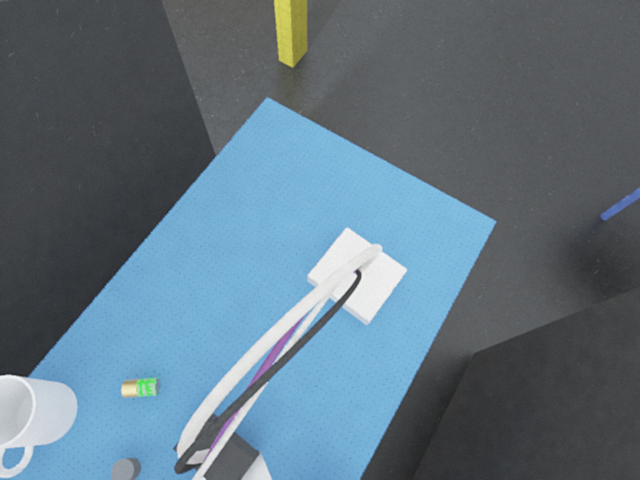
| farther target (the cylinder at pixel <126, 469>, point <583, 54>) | point <583, 54> |
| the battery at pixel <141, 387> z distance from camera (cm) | 67.2 |
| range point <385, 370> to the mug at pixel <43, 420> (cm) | 49.4 |
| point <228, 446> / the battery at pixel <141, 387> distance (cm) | 18.0 |
